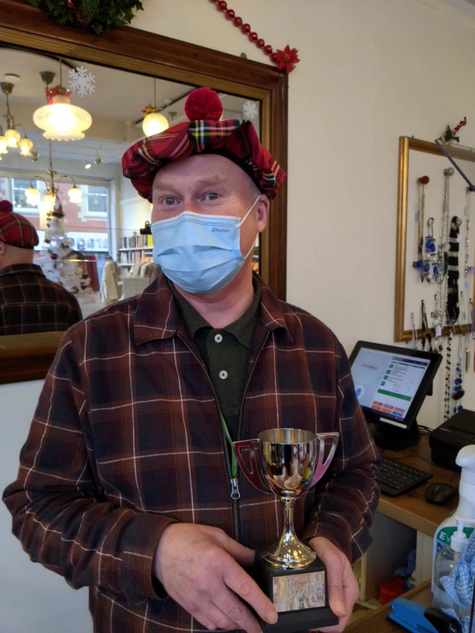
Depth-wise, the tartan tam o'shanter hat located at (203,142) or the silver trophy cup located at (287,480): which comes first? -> The silver trophy cup.
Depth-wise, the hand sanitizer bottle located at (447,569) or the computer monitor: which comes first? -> The hand sanitizer bottle.
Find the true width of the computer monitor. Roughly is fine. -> Around 30 cm.
